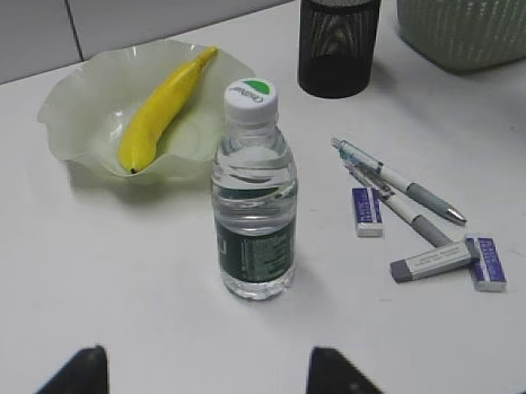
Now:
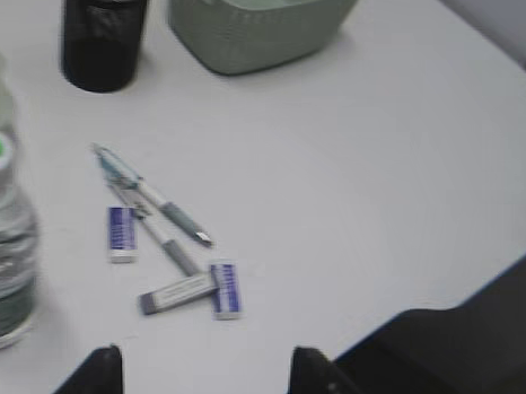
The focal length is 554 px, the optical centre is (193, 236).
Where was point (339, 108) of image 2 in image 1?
out of view
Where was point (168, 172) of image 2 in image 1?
[410, 158]
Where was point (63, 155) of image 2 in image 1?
[306, 150]
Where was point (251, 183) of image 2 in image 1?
[504, 164]
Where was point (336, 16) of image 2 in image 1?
out of view
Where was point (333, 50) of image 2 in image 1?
out of view
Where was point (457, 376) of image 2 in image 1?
out of view
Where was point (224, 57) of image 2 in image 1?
[461, 53]
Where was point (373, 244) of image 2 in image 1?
out of view
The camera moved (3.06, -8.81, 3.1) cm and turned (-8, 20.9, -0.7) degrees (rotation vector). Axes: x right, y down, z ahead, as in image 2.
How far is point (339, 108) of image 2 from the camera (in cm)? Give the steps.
In image 1: out of view, so can't triangulate
Estimated depth ≈ 62.0 cm
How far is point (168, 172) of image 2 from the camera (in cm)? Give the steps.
In image 1: (410, 158)
Lens distortion: small
Corrected for the turn = (410, 158) rotated by (8, -20.9, 0.7) degrees = (202, 86)
Shift in y = 86 - 172 = -86 px
Pixels from centre = 86 - 236 = -150 px
Depth = (focal length * move down - pixels from centre * move ahead) / shift = (554 * (-8.81) - (-150) * 3.1) / (-86) = (-4880.74 - (-465)) / (-86) = -4415.74 / (-86) = 51.3 cm
